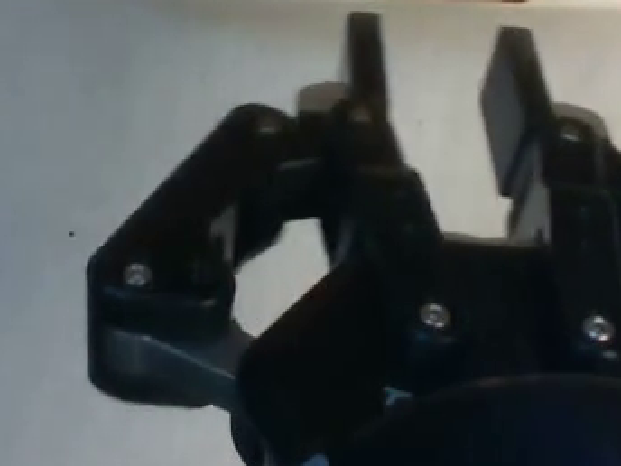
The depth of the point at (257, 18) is 0.385m.
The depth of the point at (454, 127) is 0.407m.
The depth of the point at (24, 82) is 0.387m.
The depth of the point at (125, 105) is 0.393m.
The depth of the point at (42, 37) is 0.381m.
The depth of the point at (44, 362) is 0.433m.
